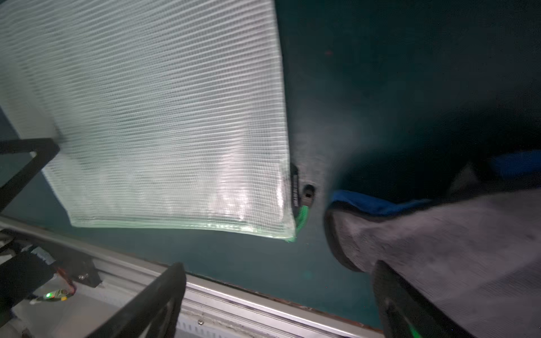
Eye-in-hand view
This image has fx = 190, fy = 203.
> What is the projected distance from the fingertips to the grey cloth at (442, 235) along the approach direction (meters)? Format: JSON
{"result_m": 0.039}
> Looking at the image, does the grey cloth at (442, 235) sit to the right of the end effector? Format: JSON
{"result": true}
